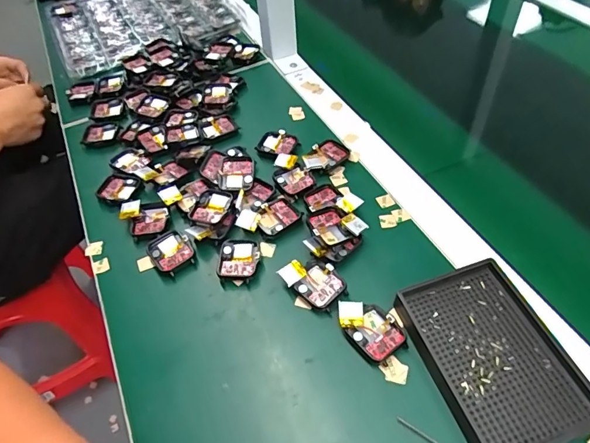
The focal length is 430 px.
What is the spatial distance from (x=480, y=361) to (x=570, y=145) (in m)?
0.811

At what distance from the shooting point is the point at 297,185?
0.458 meters

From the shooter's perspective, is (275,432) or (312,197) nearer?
(275,432)

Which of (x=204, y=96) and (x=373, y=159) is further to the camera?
(x=204, y=96)

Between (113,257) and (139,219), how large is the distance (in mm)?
45

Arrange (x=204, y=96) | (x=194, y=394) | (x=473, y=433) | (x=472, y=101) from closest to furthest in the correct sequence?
(x=473, y=433), (x=194, y=394), (x=204, y=96), (x=472, y=101)

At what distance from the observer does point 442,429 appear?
30.4 centimetres

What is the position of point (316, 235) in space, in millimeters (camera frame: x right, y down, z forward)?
(20, 13, 397)

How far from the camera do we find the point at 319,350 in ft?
1.154

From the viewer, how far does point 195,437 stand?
0.316 metres

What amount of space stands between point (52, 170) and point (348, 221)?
61.9cm

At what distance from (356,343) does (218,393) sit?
0.114 meters

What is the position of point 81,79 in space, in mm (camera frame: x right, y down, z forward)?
(-309, -205, 625)

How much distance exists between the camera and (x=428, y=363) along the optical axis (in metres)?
0.331

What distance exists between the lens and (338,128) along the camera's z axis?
525 millimetres

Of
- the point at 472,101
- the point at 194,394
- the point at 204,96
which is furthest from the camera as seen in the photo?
the point at 472,101

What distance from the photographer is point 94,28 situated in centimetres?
70.1

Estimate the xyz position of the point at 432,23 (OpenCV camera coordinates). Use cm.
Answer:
(49.6, -71.0, 155.9)

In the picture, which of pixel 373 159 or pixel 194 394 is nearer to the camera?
pixel 194 394

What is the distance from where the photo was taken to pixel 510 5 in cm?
75.6

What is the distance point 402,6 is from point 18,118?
1338 mm

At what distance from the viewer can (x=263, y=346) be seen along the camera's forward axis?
1.166 feet

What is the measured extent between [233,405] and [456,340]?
0.582ft
